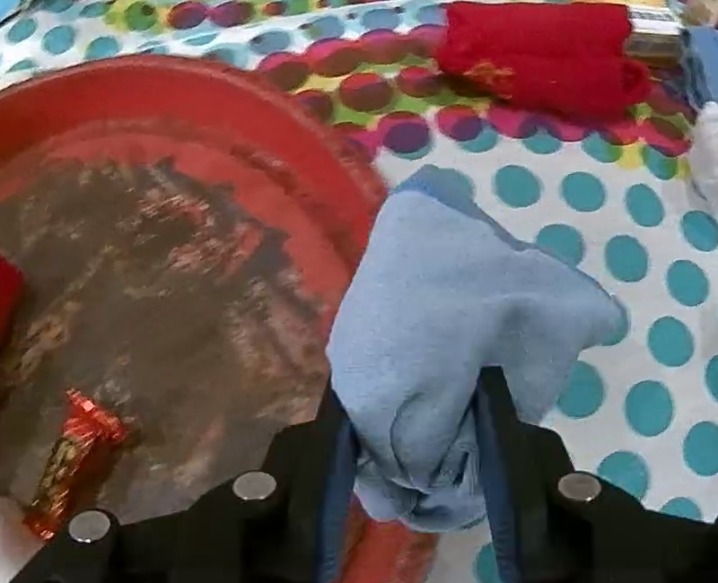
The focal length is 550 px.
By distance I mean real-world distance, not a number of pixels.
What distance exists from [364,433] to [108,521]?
0.164 feet

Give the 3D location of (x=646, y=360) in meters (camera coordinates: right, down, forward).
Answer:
(0.123, 0.032, 0.214)

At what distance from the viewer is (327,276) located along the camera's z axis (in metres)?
0.235

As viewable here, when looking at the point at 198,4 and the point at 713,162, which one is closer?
the point at 713,162

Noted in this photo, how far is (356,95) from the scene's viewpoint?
28.1cm

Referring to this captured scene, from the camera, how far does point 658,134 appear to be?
0.873 ft

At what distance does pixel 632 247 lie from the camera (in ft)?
0.778

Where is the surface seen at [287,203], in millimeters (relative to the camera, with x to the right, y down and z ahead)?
(-33, -40, 251)

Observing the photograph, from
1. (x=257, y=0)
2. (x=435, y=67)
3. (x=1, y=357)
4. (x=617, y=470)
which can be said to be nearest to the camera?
(x=617, y=470)

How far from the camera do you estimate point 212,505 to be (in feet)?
0.249

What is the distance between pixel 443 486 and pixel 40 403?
192 millimetres

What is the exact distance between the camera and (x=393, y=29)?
304 mm

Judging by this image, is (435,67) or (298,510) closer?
(298,510)

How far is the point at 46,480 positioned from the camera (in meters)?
0.180

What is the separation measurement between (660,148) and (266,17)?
0.819ft

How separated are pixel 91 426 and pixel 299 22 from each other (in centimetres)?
25.5

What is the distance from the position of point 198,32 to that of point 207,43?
15 mm

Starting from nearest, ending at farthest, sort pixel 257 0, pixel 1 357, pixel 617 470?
pixel 617 470
pixel 1 357
pixel 257 0

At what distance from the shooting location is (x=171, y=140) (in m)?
0.269

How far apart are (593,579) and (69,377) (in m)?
0.224

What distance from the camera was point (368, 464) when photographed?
10.6cm

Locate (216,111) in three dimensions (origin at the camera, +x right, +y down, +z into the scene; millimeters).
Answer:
(-72, -87, 256)

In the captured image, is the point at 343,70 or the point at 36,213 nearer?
the point at 36,213
